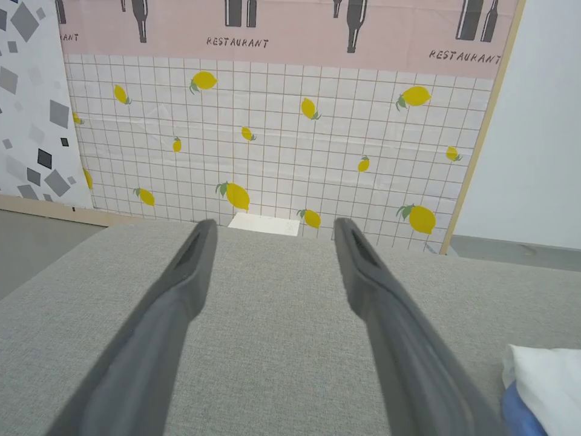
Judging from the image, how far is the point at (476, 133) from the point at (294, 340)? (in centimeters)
83.0
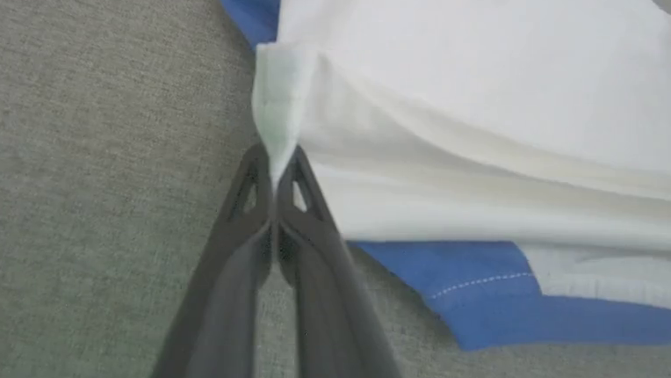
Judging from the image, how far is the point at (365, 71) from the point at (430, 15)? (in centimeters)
4.9
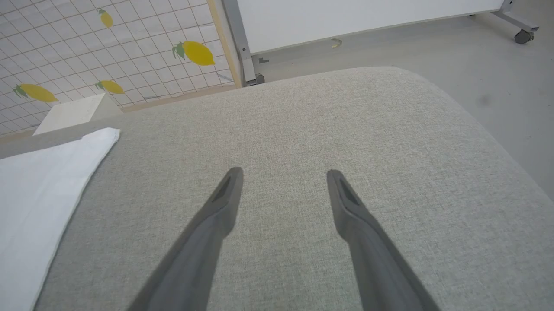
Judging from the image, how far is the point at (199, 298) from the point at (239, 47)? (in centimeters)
92.0
